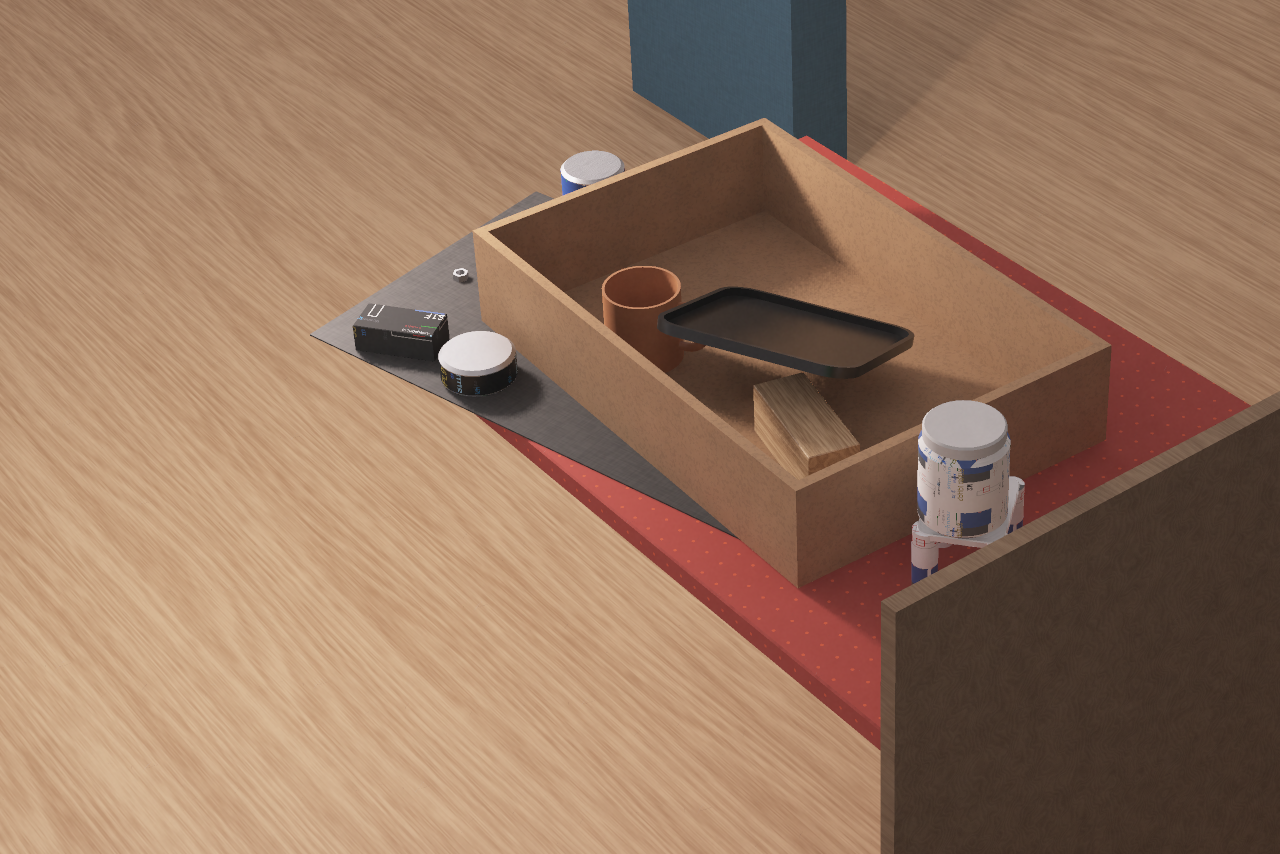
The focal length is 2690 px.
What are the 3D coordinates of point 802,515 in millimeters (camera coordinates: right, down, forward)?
(156, 85, 2590)

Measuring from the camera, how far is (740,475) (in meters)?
2.652

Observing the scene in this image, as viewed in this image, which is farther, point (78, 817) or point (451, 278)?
point (78, 817)

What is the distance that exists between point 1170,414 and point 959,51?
255.6cm

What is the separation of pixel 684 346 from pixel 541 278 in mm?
177

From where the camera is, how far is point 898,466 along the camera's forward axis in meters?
2.637

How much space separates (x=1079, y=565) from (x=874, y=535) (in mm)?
254

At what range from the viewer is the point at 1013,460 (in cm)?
273.6

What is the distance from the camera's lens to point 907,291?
3.004 metres

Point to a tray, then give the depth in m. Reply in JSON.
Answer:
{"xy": [786, 332], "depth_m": 2.849}

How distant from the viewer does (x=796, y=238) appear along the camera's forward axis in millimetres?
3152

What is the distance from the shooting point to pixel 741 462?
8.662 feet

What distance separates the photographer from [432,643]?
392.1 cm

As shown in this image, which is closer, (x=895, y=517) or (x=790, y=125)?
(x=895, y=517)

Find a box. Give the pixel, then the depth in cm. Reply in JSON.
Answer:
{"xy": [401, 332], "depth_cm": 297.8}

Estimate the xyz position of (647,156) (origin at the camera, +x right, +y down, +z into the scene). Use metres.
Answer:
(0.014, -0.505, 5.024)

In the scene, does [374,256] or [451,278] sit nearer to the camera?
[451,278]

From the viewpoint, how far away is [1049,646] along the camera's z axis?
8.248ft

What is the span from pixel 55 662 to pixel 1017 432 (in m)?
1.763
